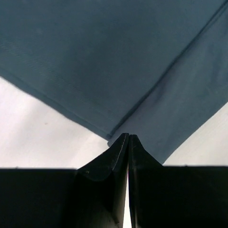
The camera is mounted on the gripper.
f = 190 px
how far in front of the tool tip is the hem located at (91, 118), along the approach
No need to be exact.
The hem located at (91, 118) is 4 centimetres ahead.
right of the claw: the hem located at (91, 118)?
no
